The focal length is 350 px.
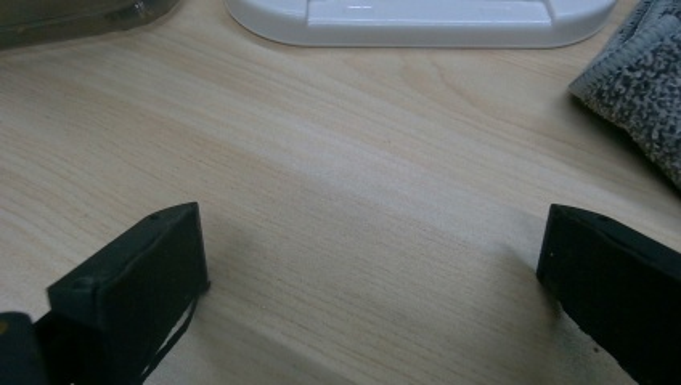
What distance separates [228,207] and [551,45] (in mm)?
137

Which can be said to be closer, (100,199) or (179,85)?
(100,199)

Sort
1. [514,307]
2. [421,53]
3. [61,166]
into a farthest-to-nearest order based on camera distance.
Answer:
[421,53] > [61,166] > [514,307]

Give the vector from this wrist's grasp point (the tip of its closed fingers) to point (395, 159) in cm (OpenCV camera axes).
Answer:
(1.0, -1.9, 0.3)

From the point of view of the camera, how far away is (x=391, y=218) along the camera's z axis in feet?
0.347

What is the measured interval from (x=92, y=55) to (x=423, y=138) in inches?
5.28

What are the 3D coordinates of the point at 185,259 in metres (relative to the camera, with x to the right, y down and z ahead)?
(-0.033, 0.014, 0.074)

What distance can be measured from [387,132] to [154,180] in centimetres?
7.9

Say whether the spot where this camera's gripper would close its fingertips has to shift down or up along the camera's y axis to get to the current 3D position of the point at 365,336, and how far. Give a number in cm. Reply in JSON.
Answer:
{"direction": "down", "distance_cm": 2.9}

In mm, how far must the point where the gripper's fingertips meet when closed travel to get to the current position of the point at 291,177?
28

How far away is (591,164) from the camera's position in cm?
11.4

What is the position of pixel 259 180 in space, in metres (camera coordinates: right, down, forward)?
(-0.026, -0.004, 0.112)

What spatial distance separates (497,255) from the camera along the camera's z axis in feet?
0.329

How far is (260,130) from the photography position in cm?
12.1

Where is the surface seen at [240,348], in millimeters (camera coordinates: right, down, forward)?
(-25, 40, 89)

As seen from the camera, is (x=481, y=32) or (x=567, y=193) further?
(x=481, y=32)

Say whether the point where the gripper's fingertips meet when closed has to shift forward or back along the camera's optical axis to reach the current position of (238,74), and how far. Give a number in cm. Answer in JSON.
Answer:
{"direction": "forward", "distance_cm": 2.1}

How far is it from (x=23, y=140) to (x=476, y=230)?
0.154 metres

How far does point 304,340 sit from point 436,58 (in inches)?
4.45

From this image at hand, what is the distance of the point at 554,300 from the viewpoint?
0.308 feet

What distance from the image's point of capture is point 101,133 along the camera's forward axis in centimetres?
12.1

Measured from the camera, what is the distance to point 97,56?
5.43 inches

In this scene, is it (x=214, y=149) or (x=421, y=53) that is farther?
(x=421, y=53)

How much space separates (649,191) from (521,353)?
0.229 feet

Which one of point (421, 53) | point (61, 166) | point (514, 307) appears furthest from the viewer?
point (421, 53)

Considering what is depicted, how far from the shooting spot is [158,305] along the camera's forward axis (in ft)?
0.213

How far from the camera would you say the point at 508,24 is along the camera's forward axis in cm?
13.1
